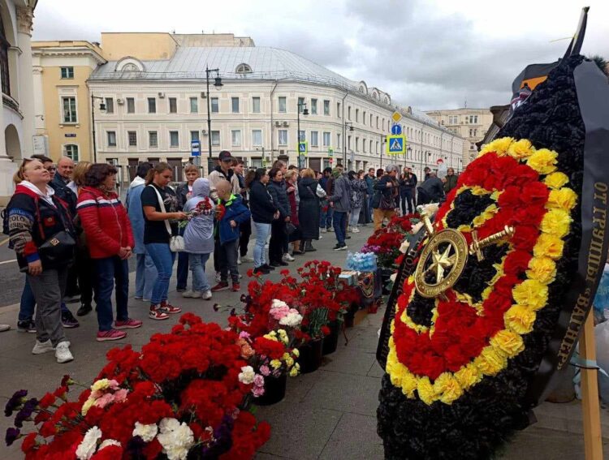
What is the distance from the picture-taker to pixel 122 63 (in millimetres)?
56594

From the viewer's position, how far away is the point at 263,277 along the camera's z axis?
7.76m

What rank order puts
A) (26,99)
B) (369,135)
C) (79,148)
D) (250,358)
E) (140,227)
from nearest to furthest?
(250,358) < (140,227) < (26,99) < (79,148) < (369,135)

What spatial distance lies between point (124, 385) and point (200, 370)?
1.37ft

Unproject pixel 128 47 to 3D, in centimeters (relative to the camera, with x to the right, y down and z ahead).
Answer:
(-2236, -2324, 5956)

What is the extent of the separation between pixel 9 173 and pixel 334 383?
2183cm

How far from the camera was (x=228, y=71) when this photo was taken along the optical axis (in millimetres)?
58188

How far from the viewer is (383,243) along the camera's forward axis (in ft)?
20.6

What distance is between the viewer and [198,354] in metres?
2.47

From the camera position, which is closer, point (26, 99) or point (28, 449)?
point (28, 449)

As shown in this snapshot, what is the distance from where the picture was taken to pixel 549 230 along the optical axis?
2031mm

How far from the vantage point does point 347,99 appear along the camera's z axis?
64625mm

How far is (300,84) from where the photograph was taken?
5772 cm

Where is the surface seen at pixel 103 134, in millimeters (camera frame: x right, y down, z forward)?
(-24346, -11607, 56719)

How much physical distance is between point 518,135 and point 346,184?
29.9ft

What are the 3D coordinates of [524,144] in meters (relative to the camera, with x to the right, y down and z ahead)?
(1.07, -0.41, 2.27)

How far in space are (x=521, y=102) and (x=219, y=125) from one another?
5785 cm

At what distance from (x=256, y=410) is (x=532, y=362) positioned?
2021mm

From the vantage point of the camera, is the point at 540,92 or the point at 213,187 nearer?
the point at 540,92

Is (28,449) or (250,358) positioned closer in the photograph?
(28,449)

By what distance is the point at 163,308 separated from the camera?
577 cm

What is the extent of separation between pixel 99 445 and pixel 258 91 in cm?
5817

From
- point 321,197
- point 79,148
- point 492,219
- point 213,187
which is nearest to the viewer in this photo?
point 492,219
